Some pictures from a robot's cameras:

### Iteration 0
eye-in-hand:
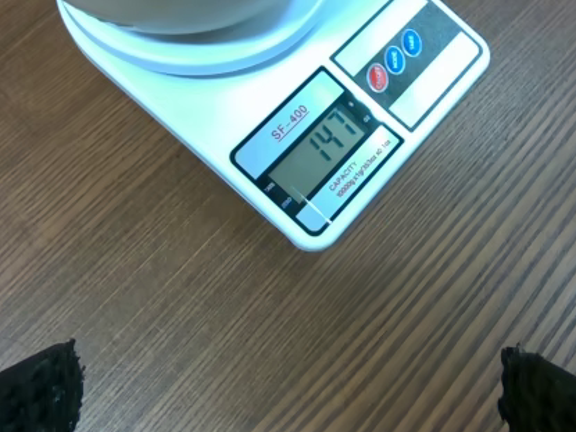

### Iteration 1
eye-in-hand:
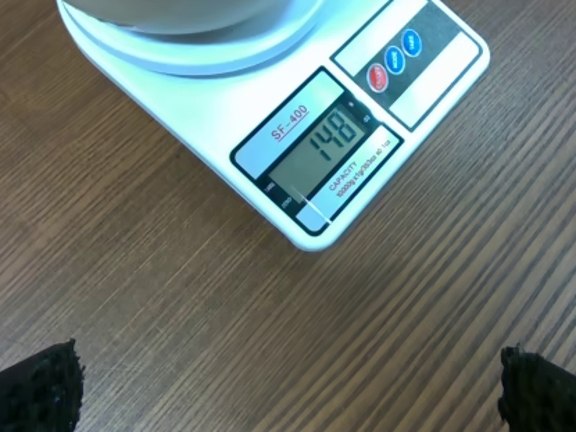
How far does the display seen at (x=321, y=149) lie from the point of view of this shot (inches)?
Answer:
roughly 8.4 inches
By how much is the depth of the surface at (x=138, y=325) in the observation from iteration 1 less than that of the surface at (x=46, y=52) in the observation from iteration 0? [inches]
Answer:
1.5 inches
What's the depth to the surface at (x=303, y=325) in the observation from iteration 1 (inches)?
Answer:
roughly 8.2 inches
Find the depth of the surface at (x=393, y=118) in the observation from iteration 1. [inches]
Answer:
roughly 8.7 inches
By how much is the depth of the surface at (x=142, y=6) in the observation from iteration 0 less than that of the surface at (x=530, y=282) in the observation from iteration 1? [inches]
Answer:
2.2 inches
